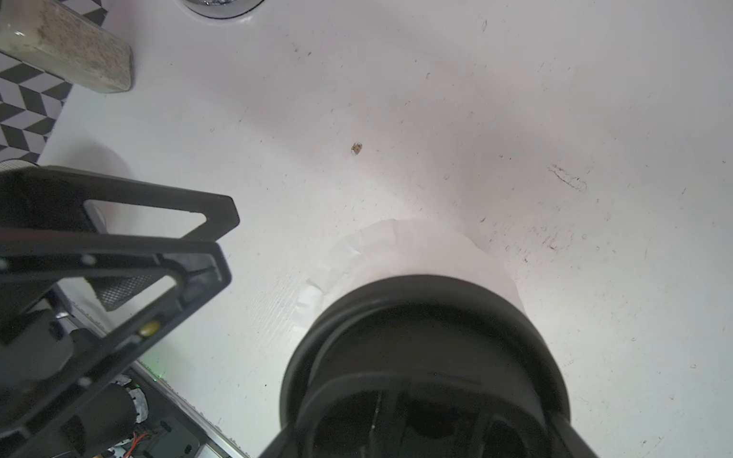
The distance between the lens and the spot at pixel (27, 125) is 42.0 cm.
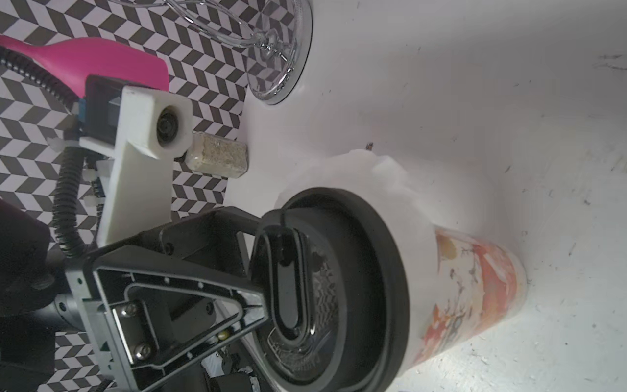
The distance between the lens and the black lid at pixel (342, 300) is 10.9 cm.
